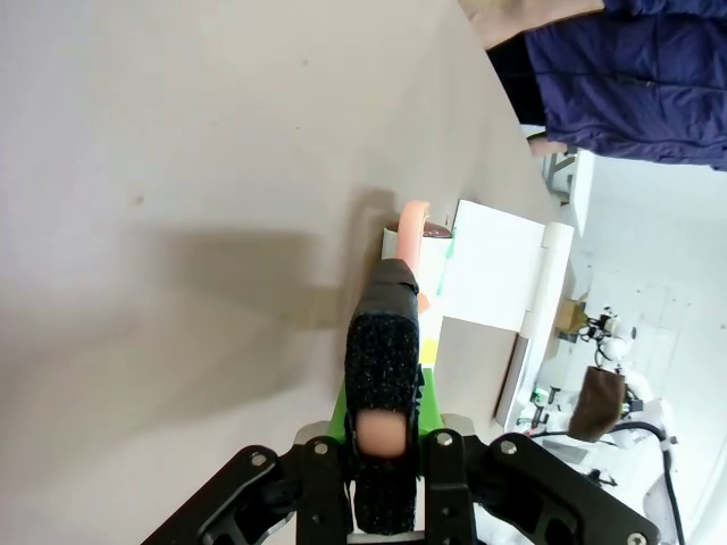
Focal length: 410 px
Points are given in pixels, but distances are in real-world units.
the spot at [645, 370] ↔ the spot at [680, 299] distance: 0.800 m
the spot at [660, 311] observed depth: 3.396 m
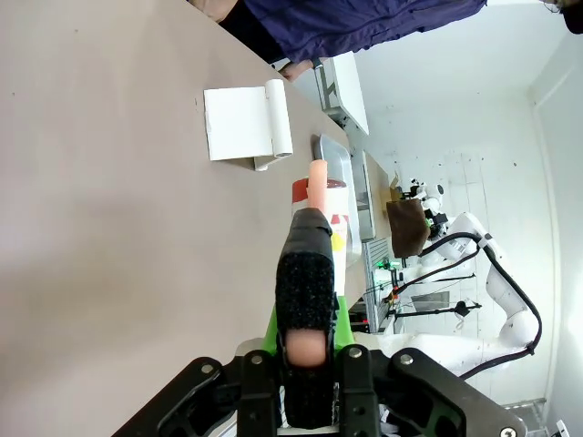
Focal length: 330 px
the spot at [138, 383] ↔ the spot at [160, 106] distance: 0.291 m
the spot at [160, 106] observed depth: 0.330 m
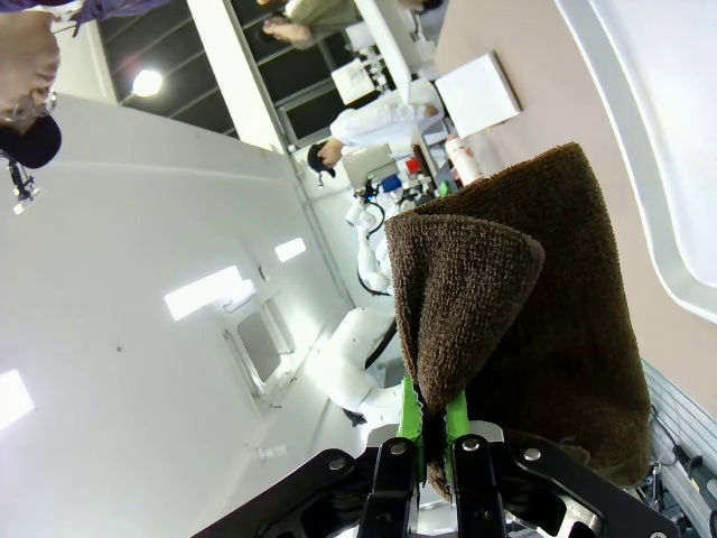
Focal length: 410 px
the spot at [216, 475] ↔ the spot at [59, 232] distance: 1.611 m
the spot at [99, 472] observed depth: 1.416 m
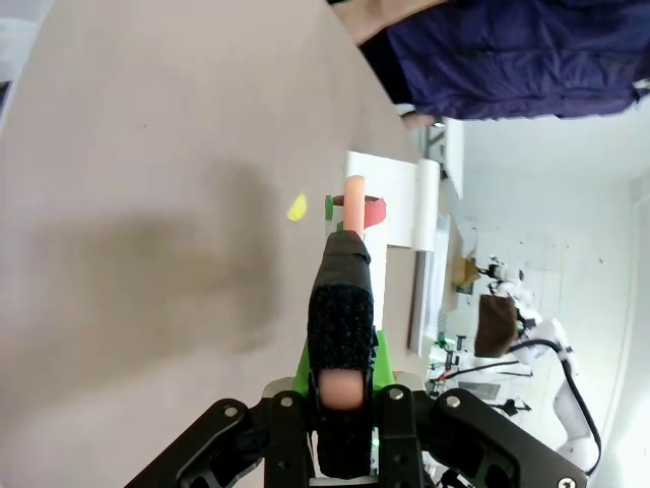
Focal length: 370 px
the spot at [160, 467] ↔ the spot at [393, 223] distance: 0.378 m
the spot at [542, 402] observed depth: 3.283 m
